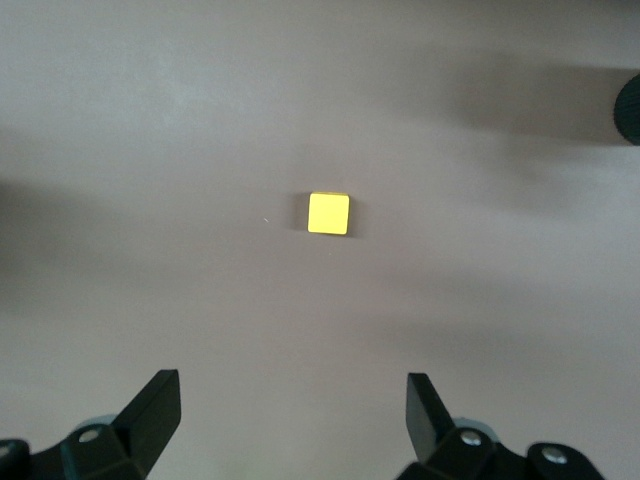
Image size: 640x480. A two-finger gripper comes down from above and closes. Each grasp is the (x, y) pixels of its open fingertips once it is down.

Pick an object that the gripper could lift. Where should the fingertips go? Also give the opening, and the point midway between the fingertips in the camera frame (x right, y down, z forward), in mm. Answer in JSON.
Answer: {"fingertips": [[303, 209], [354, 212]], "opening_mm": 68, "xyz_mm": [9, -41, 522]}

